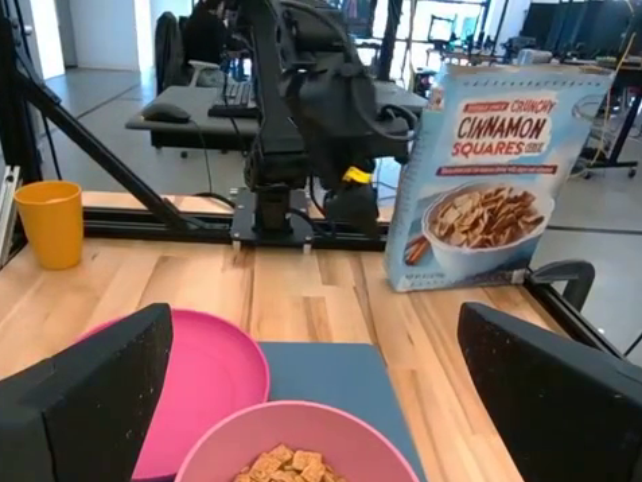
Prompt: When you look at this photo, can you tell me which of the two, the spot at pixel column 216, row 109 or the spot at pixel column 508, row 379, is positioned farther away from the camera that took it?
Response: spot at pixel column 216, row 109

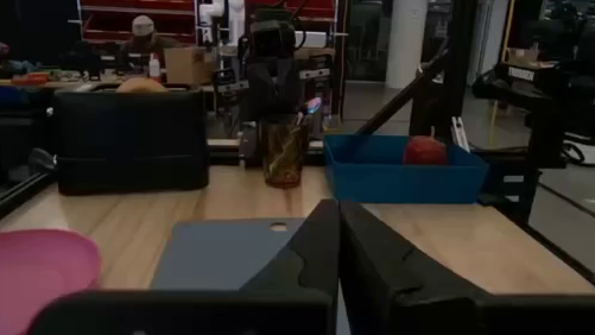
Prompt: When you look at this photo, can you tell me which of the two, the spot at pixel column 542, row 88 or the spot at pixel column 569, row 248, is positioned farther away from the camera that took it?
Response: spot at pixel column 569, row 248

